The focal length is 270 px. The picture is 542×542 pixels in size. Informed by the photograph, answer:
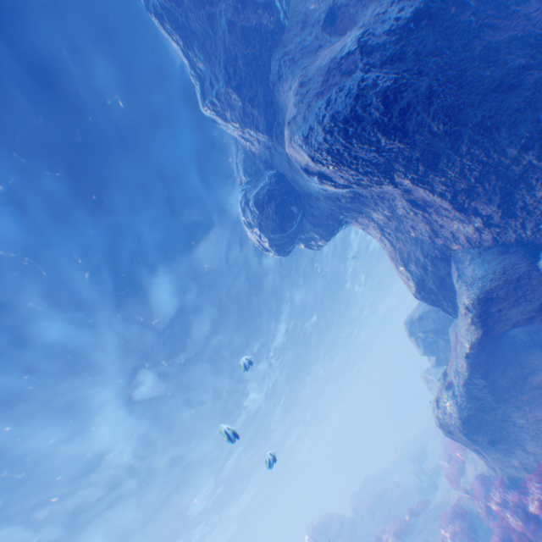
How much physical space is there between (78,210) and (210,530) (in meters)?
39.0

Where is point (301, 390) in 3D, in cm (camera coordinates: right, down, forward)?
(372, 1443, 3262)

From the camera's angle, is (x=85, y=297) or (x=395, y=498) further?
(x=395, y=498)

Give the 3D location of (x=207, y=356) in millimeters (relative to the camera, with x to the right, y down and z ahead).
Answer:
(-3685, 5020, 15828)

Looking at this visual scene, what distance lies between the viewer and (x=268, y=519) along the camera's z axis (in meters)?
56.6

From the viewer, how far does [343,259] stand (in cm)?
2398

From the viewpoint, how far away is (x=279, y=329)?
21062 millimetres

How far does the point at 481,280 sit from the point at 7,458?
1642 cm

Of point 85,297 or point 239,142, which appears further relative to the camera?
point 239,142

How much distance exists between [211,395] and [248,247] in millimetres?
10660

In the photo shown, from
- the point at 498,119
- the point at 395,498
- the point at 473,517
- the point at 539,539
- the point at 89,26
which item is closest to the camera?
the point at 498,119

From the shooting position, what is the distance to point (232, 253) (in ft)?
44.2

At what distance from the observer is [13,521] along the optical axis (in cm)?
1116

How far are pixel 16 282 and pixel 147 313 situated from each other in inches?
177

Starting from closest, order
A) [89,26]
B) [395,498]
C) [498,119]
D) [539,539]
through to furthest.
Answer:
1. [498,119]
2. [89,26]
3. [539,539]
4. [395,498]

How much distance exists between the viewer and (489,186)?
563 centimetres

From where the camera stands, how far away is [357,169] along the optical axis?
20.0ft

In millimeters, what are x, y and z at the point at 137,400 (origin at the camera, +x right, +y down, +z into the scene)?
(-6521, 6356, 13250)

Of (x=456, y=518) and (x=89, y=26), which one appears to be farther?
(x=456, y=518)

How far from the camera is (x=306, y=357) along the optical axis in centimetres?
2842

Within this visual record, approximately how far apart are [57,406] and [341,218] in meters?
12.6

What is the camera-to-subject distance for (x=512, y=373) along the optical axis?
798 centimetres

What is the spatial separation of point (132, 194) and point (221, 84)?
4354mm
